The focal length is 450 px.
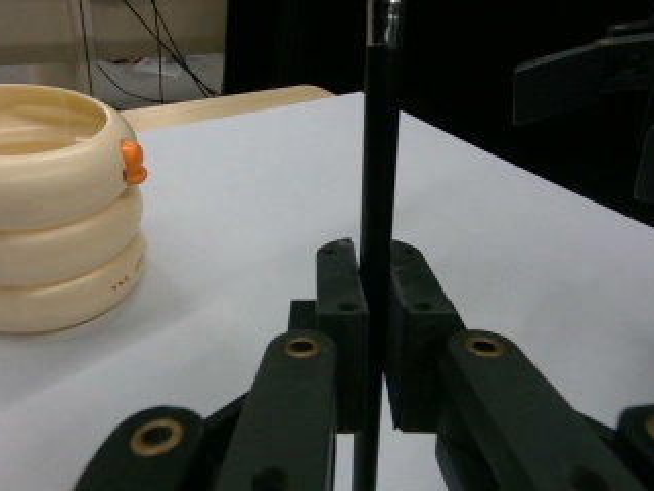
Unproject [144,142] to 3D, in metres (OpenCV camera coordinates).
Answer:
(-0.169, -0.096, 0.411)

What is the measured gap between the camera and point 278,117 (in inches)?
20.28

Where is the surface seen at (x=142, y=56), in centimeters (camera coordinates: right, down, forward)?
(-64.6, -66.0, 154.4)

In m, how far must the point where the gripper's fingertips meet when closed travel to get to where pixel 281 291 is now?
0.180

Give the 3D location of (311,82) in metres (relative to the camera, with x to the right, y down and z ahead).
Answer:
(-0.048, -0.510, 1.392)

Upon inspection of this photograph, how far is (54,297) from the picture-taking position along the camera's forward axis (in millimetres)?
213

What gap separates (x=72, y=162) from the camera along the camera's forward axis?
18.8 cm

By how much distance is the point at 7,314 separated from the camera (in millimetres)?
208

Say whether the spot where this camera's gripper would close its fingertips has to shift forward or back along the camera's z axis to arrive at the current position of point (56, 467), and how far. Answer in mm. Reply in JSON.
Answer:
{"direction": "forward", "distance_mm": 65}

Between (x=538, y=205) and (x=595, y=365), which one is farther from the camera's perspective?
(x=538, y=205)

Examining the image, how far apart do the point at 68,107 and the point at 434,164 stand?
358mm

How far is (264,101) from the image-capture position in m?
0.604

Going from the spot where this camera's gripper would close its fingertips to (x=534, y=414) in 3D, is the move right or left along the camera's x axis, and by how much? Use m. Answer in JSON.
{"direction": "right", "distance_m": 0.017}

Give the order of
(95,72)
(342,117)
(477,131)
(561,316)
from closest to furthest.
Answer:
(561,316)
(342,117)
(477,131)
(95,72)

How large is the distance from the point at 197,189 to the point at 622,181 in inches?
32.12

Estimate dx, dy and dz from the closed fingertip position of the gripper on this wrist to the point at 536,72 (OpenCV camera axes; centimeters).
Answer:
(7.5, -7.8, 6.5)

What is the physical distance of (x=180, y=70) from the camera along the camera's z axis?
5.540 feet

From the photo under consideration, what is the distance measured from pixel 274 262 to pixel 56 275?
137 mm

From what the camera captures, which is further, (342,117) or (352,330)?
(342,117)

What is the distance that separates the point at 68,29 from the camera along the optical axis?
136.3 cm

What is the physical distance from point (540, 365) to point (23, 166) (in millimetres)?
294

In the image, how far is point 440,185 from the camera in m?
0.450

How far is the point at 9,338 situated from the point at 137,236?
8.0 cm

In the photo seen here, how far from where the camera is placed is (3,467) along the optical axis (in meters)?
0.175

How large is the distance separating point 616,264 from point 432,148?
230 millimetres

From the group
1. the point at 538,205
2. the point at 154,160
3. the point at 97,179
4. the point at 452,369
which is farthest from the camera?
the point at 538,205

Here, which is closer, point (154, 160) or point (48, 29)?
point (154, 160)
